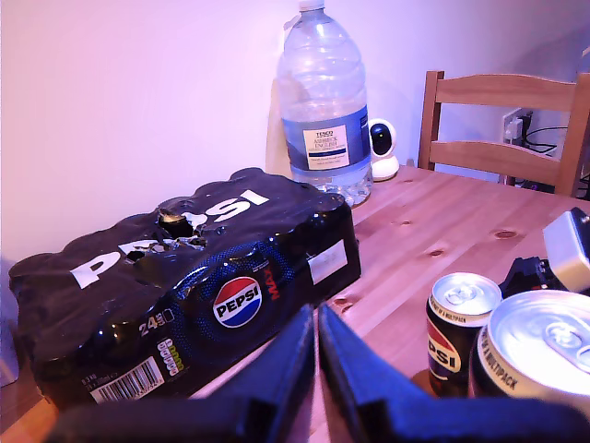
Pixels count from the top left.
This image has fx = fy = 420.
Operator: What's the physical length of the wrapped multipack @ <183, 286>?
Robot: 372 millimetres
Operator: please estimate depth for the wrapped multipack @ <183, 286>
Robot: 427 millimetres
